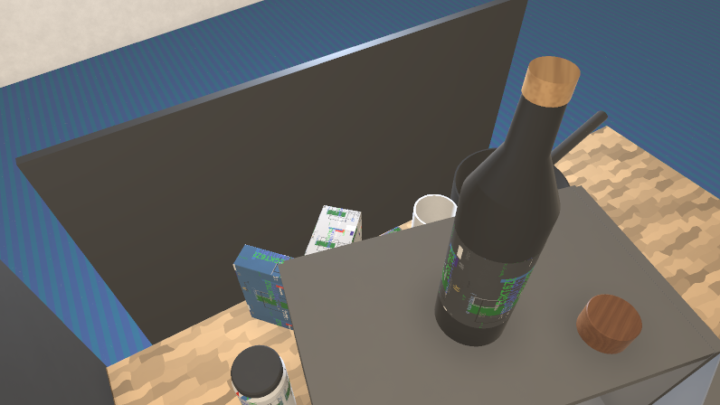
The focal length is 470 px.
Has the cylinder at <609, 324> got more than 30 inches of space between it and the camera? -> No.
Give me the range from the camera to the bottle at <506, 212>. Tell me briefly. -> Close to 14 inches.
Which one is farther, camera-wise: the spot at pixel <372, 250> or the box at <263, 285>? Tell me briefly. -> Looks like the box at <263, 285>.
